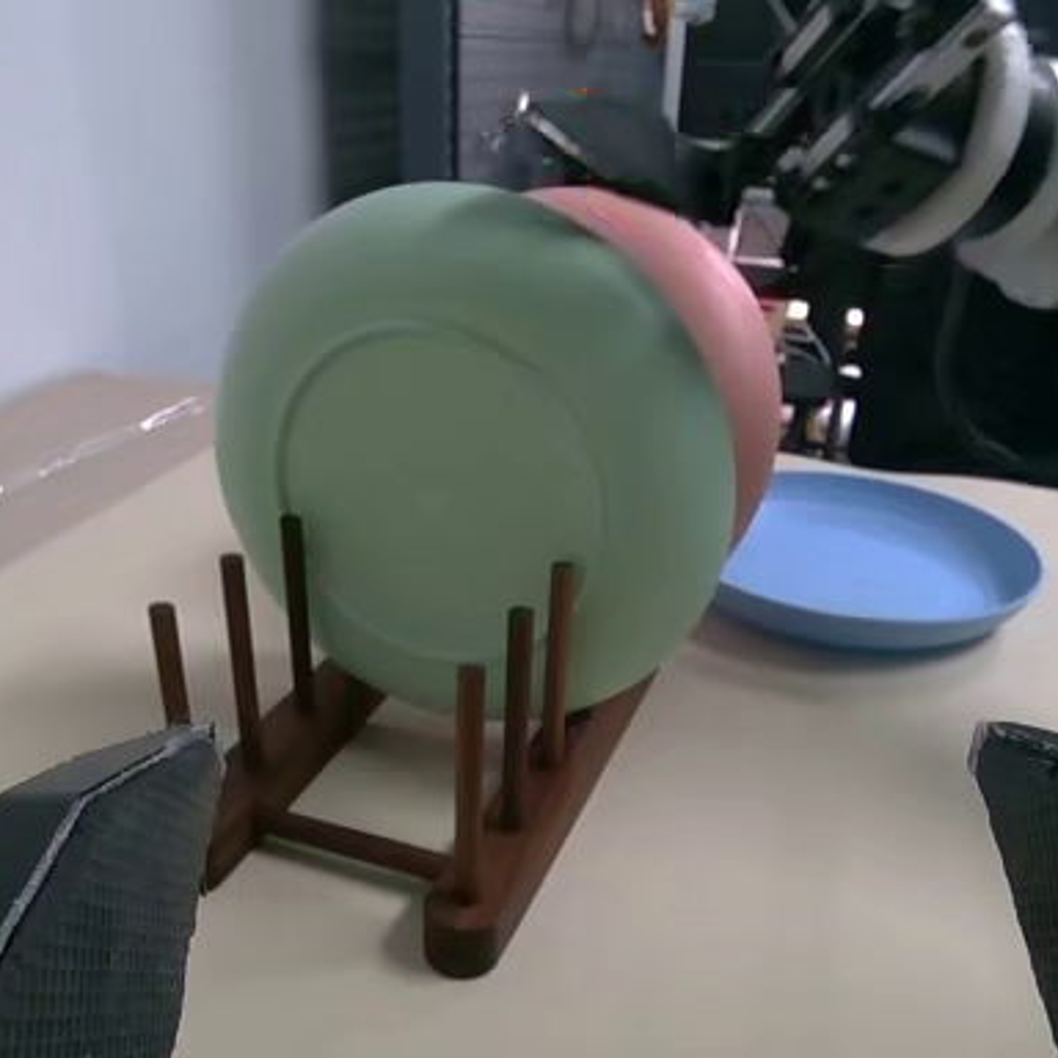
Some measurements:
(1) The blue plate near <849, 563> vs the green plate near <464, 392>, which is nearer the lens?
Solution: Should be the green plate.
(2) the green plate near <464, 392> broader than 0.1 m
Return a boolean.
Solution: true
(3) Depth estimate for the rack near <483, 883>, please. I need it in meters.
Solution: Looks like 0.318 m.
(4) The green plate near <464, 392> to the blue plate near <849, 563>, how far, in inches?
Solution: Close to 12.5 in.
